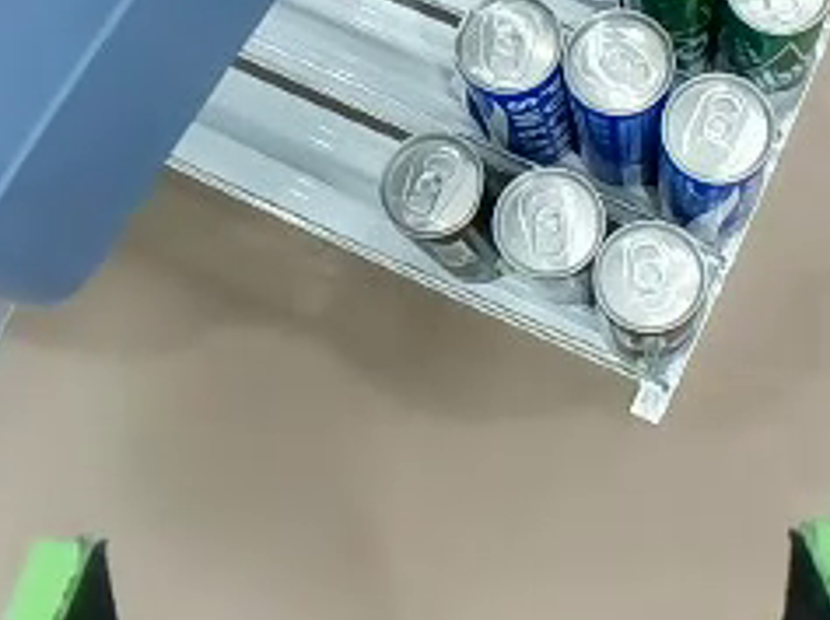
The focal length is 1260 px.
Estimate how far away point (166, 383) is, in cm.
71.3
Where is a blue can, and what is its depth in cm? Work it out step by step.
Location: (506, 43)
Opposite edges: (467, 86), (561, 74)
Span in pixels = sqrt((561 - 467)^2 + (86 - 74)^2) = 95 px
Actual span ≈ 4.4 cm
Distance from the camera = focal length * actual span / span in pixels = 1260 * 4.4 / 95 = 58.4 cm
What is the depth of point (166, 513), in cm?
69.2
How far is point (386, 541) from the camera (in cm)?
67.0
